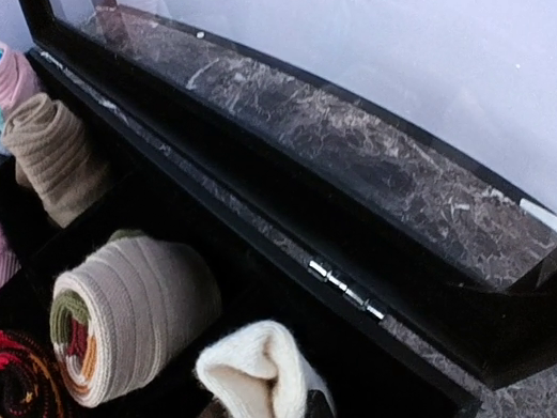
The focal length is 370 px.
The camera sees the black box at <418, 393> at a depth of 10.1 cm.
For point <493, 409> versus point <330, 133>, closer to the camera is point <493, 409>.
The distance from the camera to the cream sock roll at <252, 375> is 8.2 cm.
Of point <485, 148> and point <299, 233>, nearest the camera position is point <299, 233>.
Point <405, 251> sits 10.5 cm from the camera.
